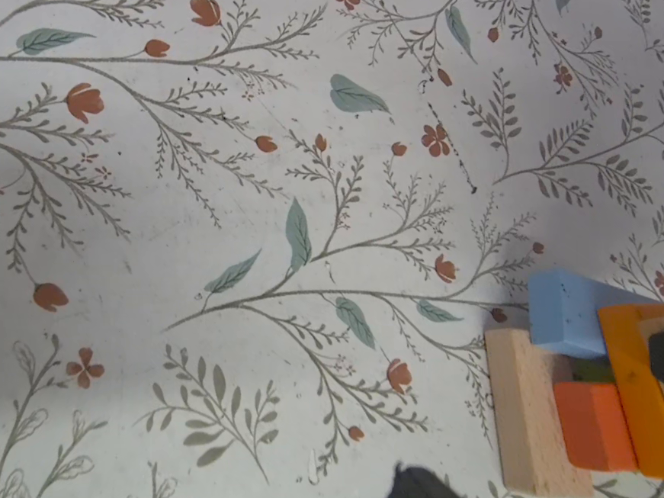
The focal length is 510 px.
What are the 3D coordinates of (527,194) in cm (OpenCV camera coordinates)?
(9.1, -2.7, 30.5)

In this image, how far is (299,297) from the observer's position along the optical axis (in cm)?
21.9

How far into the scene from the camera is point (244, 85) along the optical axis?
228 millimetres

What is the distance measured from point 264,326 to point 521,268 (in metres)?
0.139

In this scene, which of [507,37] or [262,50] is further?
[507,37]

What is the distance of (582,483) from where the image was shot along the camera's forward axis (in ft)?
0.830

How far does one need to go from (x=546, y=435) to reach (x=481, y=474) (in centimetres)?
2.9

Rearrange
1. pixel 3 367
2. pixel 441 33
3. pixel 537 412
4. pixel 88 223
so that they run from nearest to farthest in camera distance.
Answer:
pixel 3 367 → pixel 88 223 → pixel 537 412 → pixel 441 33

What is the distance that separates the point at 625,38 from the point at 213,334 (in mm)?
328

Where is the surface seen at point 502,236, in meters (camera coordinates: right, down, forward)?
(0.075, -0.007, 0.288)

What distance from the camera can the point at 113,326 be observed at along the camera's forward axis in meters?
0.174

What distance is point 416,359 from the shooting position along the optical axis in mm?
243

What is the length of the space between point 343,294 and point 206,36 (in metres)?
0.122

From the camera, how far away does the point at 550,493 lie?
24.3 cm

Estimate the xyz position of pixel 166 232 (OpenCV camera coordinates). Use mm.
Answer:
(-64, -6, 193)

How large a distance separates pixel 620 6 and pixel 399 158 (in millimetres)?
220

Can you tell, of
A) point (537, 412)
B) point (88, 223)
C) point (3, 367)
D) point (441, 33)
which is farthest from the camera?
point (441, 33)

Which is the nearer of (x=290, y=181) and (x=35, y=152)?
(x=35, y=152)

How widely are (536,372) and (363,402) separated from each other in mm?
75

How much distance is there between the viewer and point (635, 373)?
24.6 cm

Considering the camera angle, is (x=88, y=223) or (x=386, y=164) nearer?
(x=88, y=223)

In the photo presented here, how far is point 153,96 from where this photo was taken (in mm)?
202

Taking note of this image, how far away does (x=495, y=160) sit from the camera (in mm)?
299
